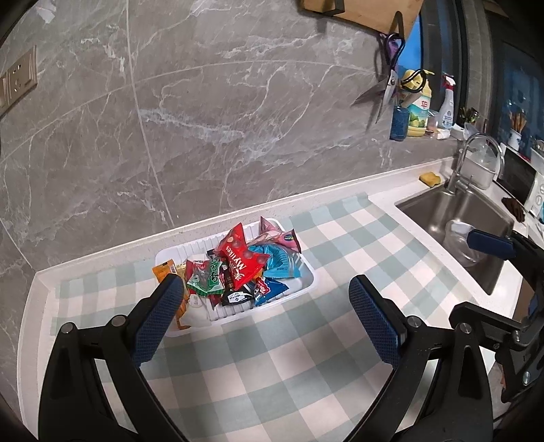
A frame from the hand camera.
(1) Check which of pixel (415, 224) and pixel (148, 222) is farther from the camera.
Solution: pixel (415, 224)
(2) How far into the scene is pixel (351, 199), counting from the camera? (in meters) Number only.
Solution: 0.55
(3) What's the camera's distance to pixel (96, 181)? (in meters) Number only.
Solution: 0.28
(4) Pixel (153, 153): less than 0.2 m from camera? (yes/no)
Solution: No
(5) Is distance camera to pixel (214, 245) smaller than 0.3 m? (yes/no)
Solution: No
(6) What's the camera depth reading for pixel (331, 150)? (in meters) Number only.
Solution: 0.46
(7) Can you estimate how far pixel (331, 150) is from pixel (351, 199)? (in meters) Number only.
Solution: 0.16
